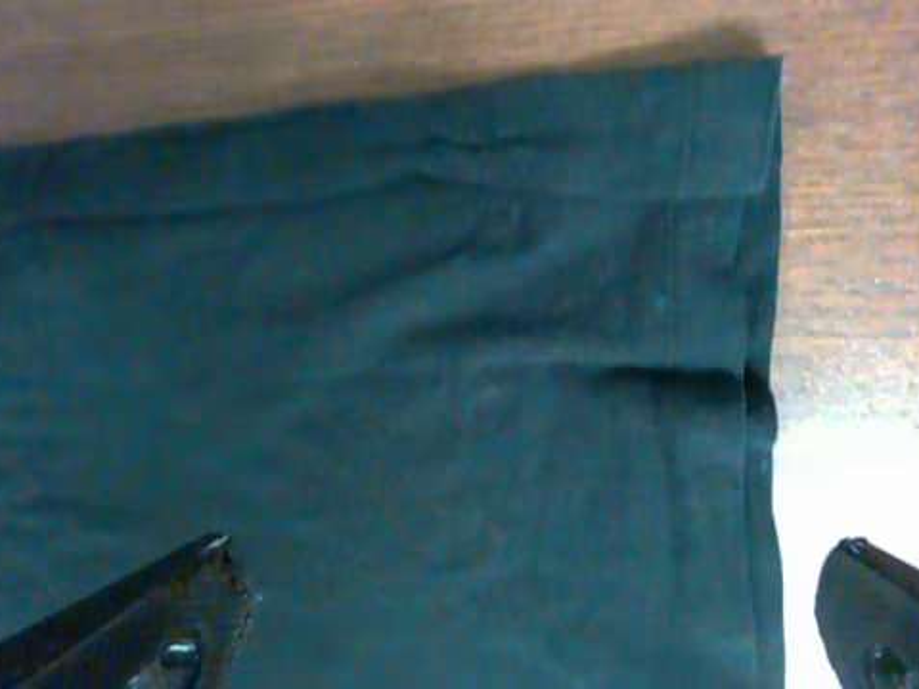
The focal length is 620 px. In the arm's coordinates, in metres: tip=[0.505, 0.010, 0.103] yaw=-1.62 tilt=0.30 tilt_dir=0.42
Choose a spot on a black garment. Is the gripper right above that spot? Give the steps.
Black garment: at (360, 333)
Going straight down, the gripper lands at: (581, 398)
Gap right in the image: about -0.074 m
Gap up in the image: about 0.019 m
Image right, in the arm's axes = (cos(yaw), sin(yaw)) = (cos(-1.62), sin(-1.62)) = (-0.049, -0.999)
Image up, in the arm's axes = (-sin(yaw), cos(yaw)) = (0.999, -0.049)
Move = gap right * image right + gap up * image up = -0.074 * (-0.049, -0.999) + 0.019 * (0.999, -0.049) = (0.023, 0.073) m
Goal = tip + move = (0.505, 0.010) + (0.023, 0.073) = (0.528, 0.083) m
Distance to move = sqrt(0.023^2 + 0.073^2) = 0.077 m
Lined up (within 0.02 m)? 0.077 >= 0.02, so no
